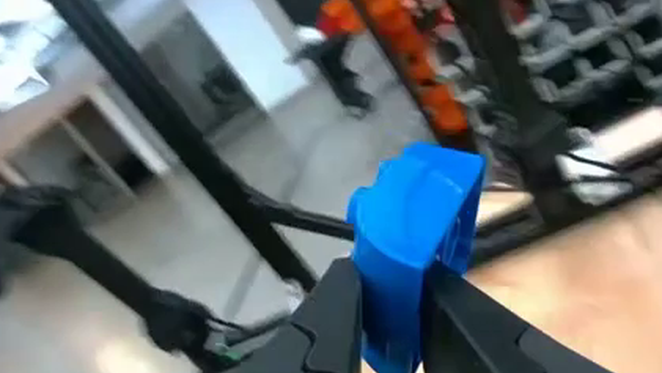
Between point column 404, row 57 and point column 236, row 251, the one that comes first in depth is point column 404, row 57.
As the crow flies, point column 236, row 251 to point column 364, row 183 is 1.14 m.
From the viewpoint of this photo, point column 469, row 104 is 2.25 m away.
